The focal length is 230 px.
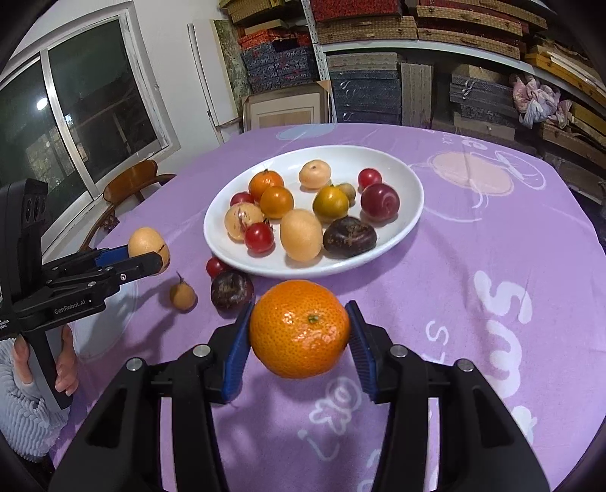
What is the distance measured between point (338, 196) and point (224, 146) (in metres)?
0.562

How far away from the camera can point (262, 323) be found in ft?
0.326

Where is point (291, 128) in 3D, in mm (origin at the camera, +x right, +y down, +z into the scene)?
(-25, -356, 620)

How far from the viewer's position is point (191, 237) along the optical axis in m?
0.310

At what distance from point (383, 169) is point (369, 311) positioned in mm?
201

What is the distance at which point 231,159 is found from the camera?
1.704 feet

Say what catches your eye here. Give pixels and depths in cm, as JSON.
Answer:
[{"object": "wooden chair", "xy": [131, 182], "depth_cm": 86.4}, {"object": "plate", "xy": [415, 201], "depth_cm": 21.6}, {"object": "small red tomato", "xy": [215, 266], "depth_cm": 22.2}, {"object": "dark purple fruit", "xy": [232, 290], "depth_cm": 19.7}, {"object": "orange mandarin", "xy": [299, 327], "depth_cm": 9.5}, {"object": "small yellow fruit", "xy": [183, 297], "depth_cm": 20.2}]

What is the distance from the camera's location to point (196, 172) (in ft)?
1.700

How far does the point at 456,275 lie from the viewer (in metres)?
0.180

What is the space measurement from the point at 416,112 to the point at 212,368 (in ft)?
4.435

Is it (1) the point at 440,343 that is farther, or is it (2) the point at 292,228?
(2) the point at 292,228

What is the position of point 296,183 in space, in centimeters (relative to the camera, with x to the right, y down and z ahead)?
(-0.5, -9.7, 33.5)

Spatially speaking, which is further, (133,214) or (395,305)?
(133,214)

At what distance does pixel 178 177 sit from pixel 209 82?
1118 millimetres

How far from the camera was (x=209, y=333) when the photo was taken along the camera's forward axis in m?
0.192

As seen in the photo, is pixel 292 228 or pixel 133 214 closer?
pixel 292 228

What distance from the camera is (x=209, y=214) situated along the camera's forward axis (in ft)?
0.895

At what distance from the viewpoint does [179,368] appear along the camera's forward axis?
2.54 inches
